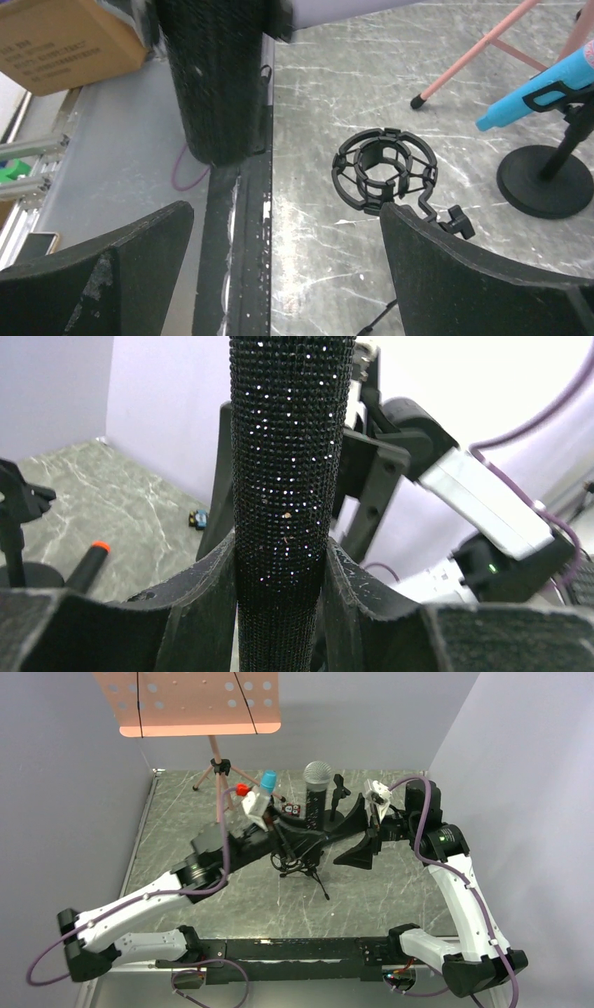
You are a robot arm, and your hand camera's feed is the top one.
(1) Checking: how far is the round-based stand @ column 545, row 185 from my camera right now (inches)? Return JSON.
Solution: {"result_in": 17.7}
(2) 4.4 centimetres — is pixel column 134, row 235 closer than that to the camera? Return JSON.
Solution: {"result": false}
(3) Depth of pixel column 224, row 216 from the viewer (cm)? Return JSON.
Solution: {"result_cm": 56.2}
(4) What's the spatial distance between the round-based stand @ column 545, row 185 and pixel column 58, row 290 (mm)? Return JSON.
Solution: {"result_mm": 549}
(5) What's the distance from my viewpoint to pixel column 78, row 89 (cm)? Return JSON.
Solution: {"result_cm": 88.6}
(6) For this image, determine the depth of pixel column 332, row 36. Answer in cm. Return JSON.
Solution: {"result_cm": 74.9}
